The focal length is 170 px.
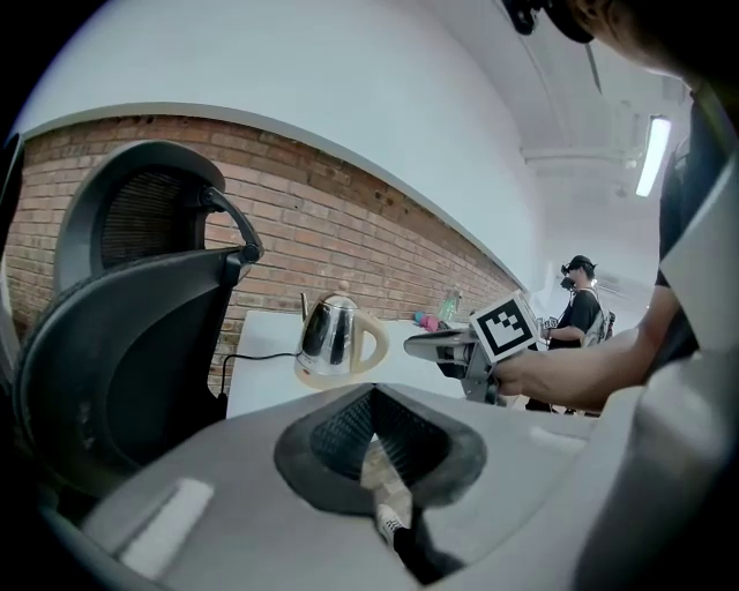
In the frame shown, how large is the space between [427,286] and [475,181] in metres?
0.811

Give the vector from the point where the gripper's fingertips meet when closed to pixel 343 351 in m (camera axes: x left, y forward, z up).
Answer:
(0.074, 0.252, -0.070)

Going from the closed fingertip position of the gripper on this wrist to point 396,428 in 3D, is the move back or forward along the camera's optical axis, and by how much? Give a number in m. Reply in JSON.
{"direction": "back", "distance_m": 0.030}

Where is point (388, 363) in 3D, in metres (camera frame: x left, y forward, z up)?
(-0.049, 0.567, -0.234)

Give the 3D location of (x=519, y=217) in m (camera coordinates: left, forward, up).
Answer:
(-1.649, 1.545, 0.880)

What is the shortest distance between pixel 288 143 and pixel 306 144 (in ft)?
0.249

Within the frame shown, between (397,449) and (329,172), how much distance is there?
86.0cm

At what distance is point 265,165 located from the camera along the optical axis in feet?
1.672

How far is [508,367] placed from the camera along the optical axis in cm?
18.2

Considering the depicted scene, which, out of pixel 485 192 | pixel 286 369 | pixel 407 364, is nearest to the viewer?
pixel 286 369

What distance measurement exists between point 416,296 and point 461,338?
91.0cm

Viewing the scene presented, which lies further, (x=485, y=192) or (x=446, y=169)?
(x=485, y=192)

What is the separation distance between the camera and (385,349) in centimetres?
35.9

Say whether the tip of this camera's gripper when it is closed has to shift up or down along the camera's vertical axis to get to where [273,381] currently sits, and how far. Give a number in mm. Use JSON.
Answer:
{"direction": "down", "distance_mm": 141}

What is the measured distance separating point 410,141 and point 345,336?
0.882 metres

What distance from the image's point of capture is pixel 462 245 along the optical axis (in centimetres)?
126.5

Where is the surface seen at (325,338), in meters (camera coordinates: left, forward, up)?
(0.102, 0.347, -0.092)

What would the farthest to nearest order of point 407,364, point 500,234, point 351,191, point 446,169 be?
1. point 500,234
2. point 446,169
3. point 351,191
4. point 407,364

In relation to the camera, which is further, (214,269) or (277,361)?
(277,361)

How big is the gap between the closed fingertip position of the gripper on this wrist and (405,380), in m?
0.448

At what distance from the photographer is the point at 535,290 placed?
2670 mm

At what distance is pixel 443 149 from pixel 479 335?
105.8 cm

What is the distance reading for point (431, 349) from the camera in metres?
0.246

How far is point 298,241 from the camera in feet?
2.187

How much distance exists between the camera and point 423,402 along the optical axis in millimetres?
80

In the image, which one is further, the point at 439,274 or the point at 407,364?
the point at 439,274

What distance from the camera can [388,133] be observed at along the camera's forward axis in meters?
0.581
